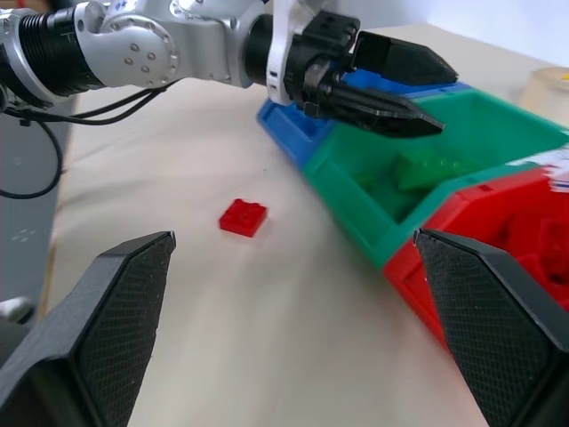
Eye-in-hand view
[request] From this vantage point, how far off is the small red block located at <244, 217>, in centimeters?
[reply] 29 cm
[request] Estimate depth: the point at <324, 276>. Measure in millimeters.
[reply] 258 mm
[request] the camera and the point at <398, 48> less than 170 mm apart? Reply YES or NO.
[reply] NO
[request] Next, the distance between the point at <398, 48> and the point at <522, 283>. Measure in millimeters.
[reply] 222 mm
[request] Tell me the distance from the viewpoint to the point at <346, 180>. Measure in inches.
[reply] 11 in
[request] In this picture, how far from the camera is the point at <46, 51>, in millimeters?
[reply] 230 mm
